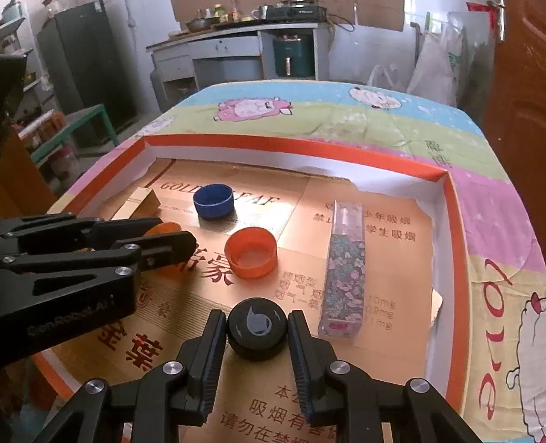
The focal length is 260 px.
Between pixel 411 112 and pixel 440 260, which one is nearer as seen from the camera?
pixel 440 260

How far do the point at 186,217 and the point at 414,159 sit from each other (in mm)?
228

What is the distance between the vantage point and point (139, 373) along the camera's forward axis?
114 millimetres

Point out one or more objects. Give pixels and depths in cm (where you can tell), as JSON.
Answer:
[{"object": "green stool", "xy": [73, 124], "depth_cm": 105.1}, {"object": "floral clear case", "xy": [343, 270]}]

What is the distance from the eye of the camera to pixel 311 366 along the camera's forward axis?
0.08 metres

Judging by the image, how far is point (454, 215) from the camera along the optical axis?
0.466 feet

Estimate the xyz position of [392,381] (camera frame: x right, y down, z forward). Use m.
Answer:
(0.060, 0.076, 0.102)

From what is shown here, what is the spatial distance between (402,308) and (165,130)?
1.201 feet

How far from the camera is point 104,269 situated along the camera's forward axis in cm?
8.5

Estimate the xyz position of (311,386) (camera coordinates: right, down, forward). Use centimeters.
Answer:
(1.2, 5.0, 6.9)

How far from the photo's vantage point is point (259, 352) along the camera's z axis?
4.30 inches

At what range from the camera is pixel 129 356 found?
120mm

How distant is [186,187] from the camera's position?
0.23 meters

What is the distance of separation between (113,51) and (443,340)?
304.0 cm

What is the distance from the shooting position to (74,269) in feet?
0.27

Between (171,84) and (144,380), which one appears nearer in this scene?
(144,380)

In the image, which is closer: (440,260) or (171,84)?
(440,260)

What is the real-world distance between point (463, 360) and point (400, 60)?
1.96 m
